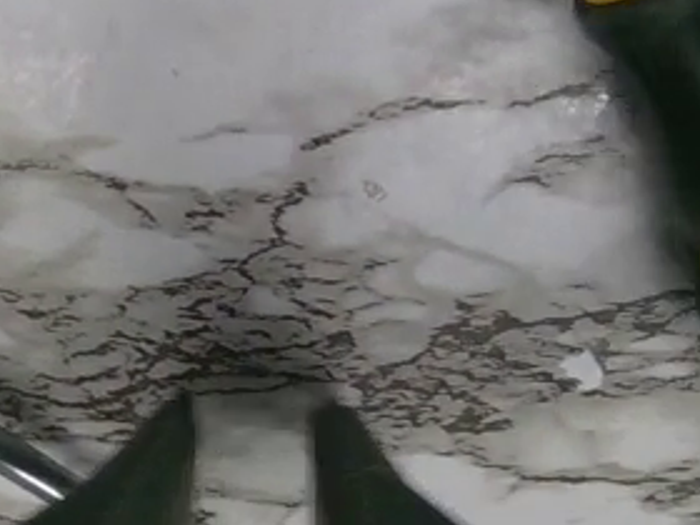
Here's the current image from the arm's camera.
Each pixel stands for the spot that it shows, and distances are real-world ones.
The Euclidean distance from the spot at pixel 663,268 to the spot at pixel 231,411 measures 3 in.
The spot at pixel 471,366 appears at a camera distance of 6 in.
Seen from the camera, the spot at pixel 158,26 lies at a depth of 5 in.
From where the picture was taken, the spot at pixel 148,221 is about 5 in away.
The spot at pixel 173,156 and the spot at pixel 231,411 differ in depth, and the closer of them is the spot at pixel 173,156.
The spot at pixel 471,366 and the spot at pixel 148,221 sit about 2 in from each other.
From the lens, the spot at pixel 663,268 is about 6 in away.
